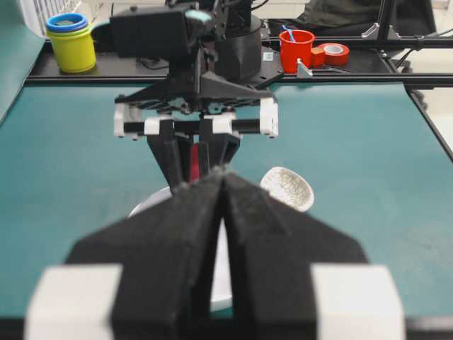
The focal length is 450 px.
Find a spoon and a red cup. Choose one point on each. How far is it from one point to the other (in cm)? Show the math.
Spoon: at (195, 161), depth: about 37.5 cm
Red cup: at (296, 48), depth: about 79.9 cm
Difference in the image plane: about 26.0 cm
Depth difference = 79.9 - 37.5 = 42.4 cm
Distance = sqrt(difference in the image plane^2 + depth difference^2) = sqrt(26.0^2 + 42.4^2) = 49.7 cm
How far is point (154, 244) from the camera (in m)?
0.066
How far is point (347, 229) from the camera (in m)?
0.515
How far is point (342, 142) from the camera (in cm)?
64.7
